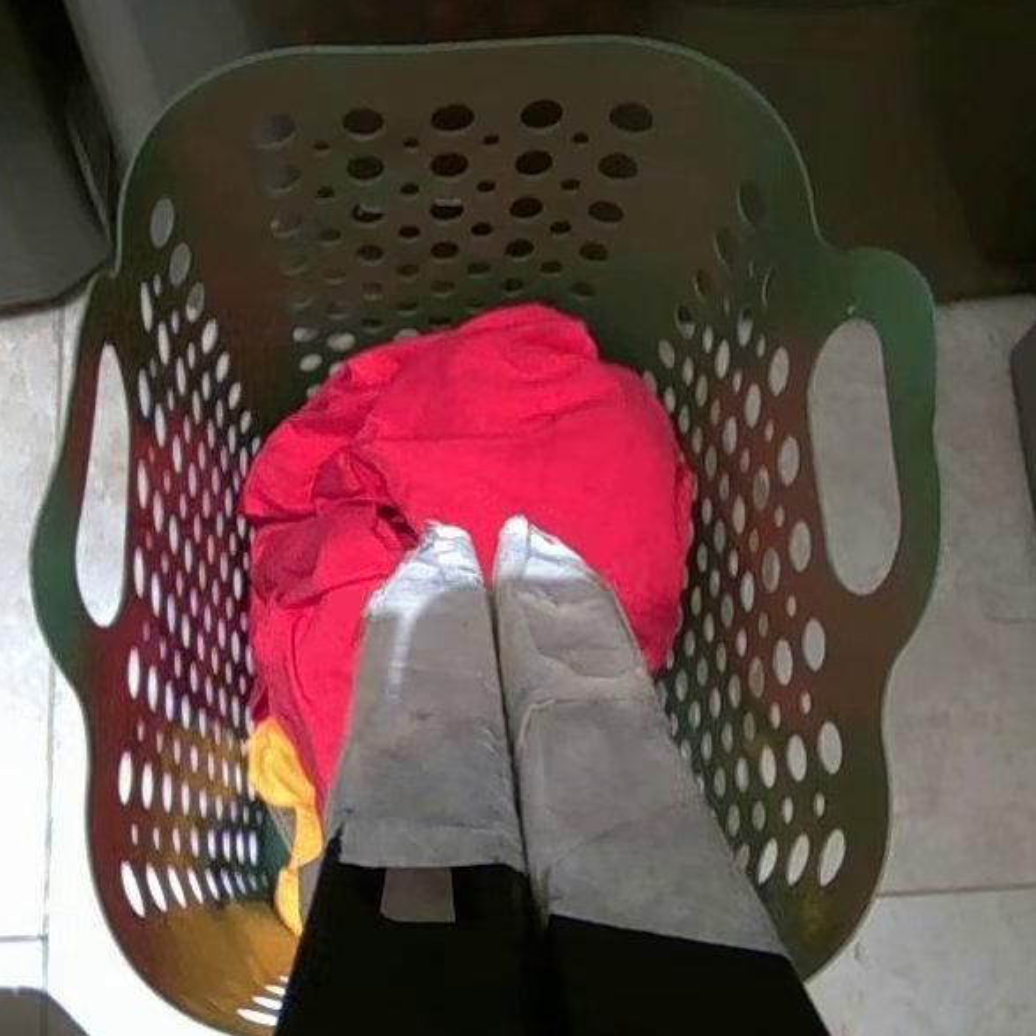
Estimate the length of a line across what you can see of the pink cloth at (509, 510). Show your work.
Real span ≈ 23.4 cm
Opposite edges: (249, 608), (678, 447)
Span in pixels = √((678 − 249)² + (608 − 447)²) = 458 px
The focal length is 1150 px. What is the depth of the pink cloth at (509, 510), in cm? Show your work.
Depth = focal length × real span / span in pixels = 1150 × 23.4 / 458 = 58.8 cm
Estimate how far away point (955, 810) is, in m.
0.680
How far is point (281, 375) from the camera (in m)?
0.638
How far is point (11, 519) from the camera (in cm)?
72.9
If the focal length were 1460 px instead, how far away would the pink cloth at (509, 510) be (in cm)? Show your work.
Depth = focal length × real span / span in pixels = 1460 × 23.4 / 458 = 74.6 cm
